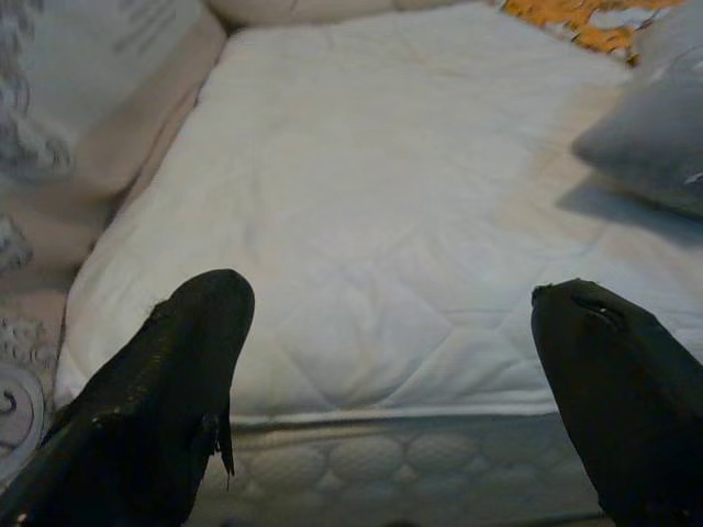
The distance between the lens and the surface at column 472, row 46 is 879 millimeters.
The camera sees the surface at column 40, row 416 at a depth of 310 millimeters.
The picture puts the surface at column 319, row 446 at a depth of 379 millimeters.
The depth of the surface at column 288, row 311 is 378 millimeters.
